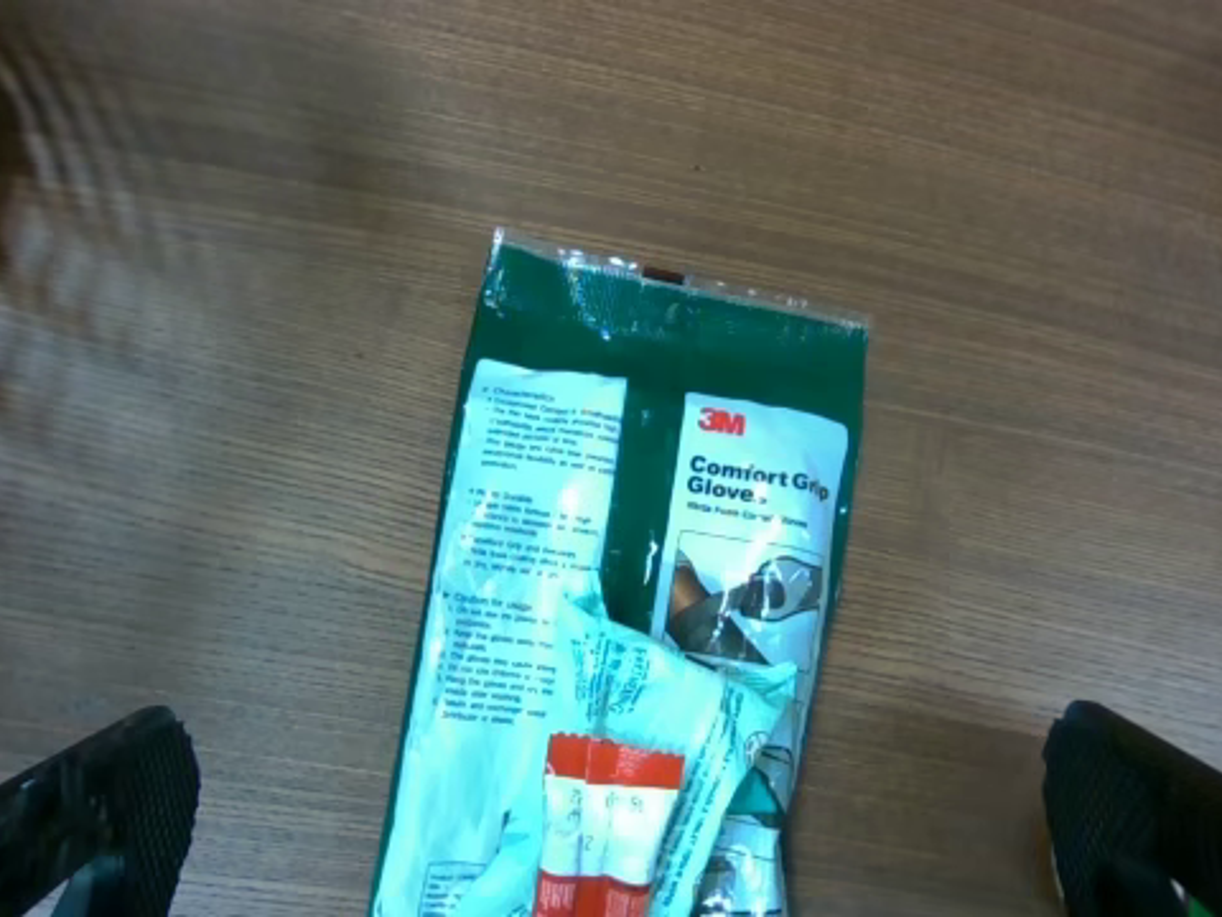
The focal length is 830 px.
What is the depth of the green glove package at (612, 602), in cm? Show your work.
True size ≈ 12.6 cm
Opposite edges: (433, 572), (822, 638)
Size in pixels = sqrt((822 - 433)^2 + (638 - 572)^2) = 395 px
Distance = focal length * true size / size in pixels = 830 * 12.6 / 395 = 26.5 cm
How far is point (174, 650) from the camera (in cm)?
25.4
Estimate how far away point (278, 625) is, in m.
0.260
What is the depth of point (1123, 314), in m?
0.323
